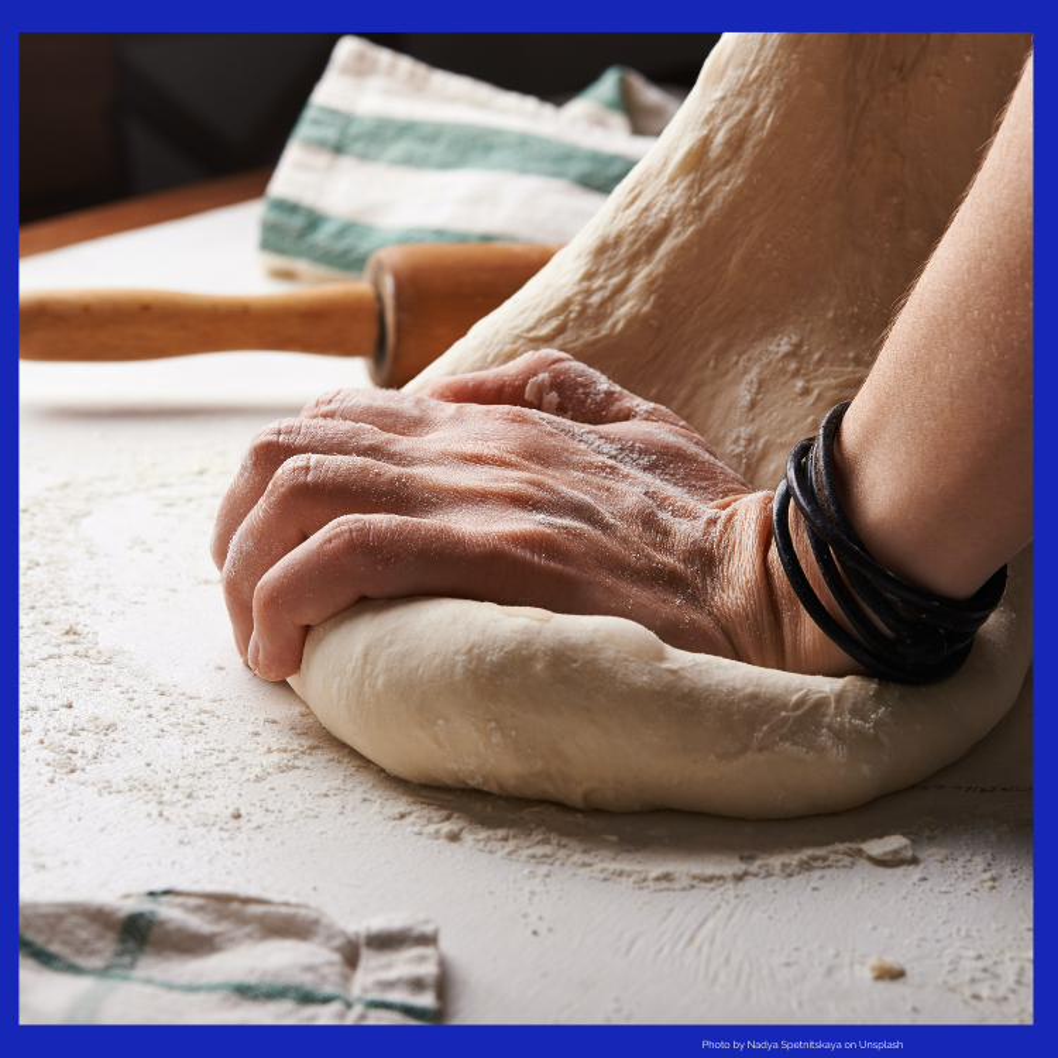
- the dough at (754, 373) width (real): 8.6 in
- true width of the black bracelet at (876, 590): 2.9 in
